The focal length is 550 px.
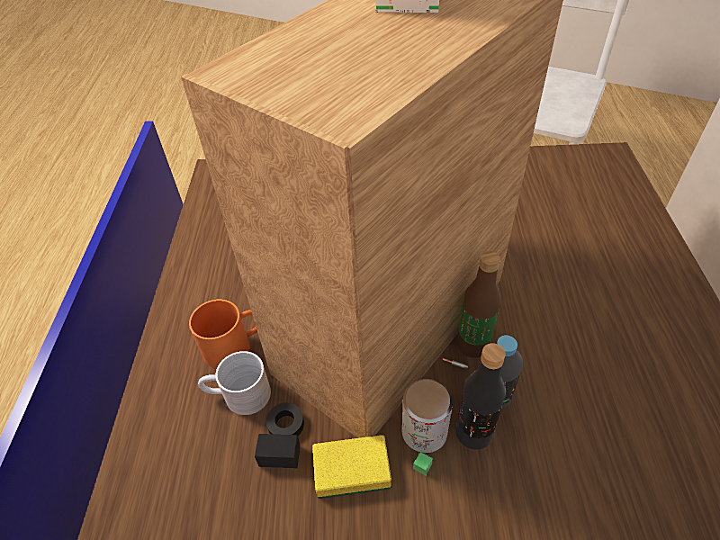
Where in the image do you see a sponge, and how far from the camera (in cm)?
(351, 466), 83.4 cm

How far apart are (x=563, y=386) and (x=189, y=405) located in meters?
0.650

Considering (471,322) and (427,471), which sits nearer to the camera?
(427,471)

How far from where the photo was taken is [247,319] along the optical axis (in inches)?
42.36

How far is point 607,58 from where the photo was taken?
6.307 ft

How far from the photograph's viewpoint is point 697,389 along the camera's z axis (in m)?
0.934

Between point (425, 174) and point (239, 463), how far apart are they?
0.562 meters

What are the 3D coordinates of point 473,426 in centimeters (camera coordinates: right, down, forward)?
(17.1, 23.5, 82.5)

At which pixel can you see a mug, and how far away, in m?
(218,324), 1.033 m

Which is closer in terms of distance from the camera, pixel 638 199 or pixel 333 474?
pixel 333 474

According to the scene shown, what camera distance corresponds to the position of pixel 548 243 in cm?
118.2

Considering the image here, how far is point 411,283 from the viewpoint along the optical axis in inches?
28.61

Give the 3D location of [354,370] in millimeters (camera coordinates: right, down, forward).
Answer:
(-8, 136, 742)

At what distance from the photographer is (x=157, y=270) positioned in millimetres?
1367

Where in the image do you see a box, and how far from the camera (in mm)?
(277, 451), 848 mm

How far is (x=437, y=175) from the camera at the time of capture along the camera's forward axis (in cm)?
64.0

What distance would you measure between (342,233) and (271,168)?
0.100m

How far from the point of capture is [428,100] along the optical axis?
54.3cm

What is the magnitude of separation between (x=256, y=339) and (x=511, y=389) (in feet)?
1.552

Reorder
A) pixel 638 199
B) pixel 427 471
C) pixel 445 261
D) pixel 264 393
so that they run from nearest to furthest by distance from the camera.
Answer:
pixel 445 261 < pixel 427 471 < pixel 264 393 < pixel 638 199

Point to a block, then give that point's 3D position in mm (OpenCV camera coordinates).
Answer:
(422, 463), at (96, 298, 843)
